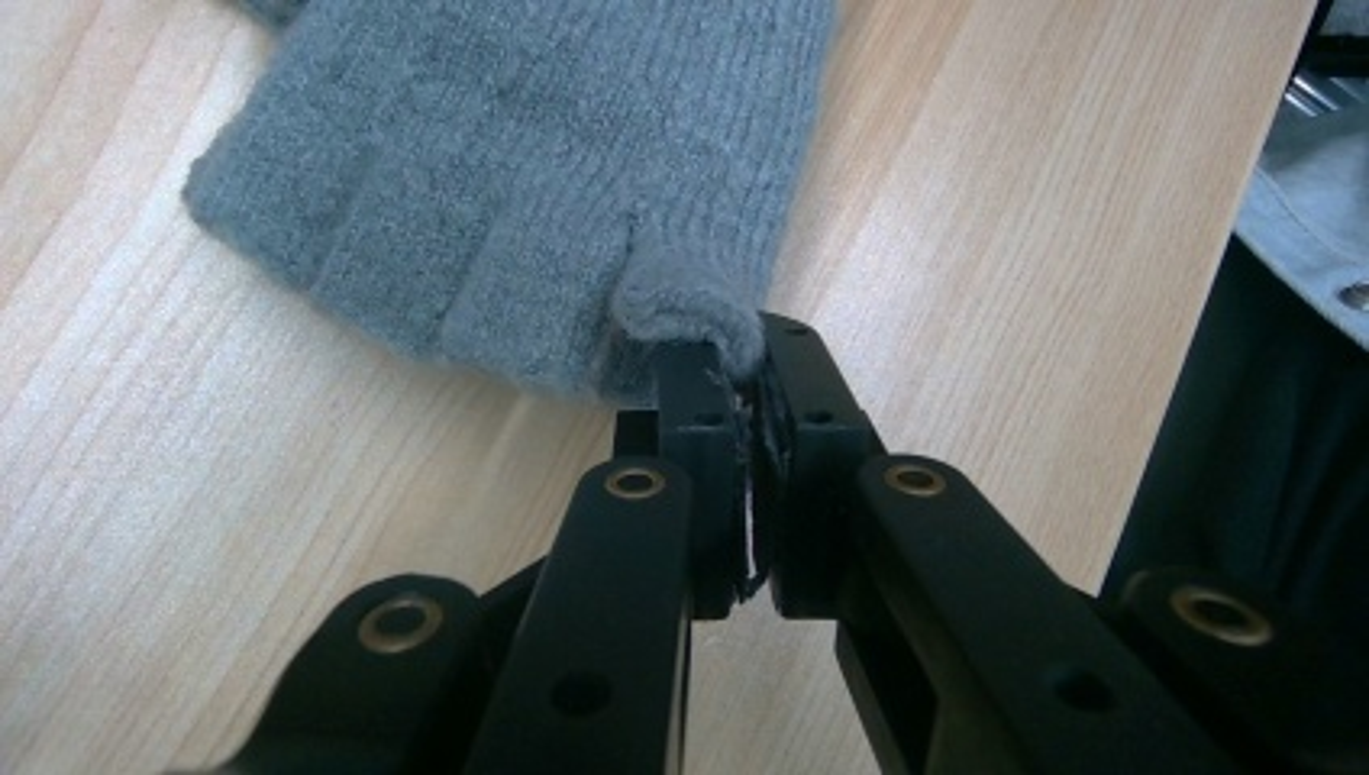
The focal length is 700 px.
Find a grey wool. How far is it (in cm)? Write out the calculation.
Location: (502, 169)
Endpoints: (188, 200), (789, 200)
Apparent size = 789 − 188 = 601 px
Physical size ≈ 10.5 cm
Distance = focal length × physical size / apparent size = 700 × 10.5 / 601 = 12.2 cm
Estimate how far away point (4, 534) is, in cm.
11.3
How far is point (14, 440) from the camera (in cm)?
11.4
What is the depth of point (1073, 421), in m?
0.153
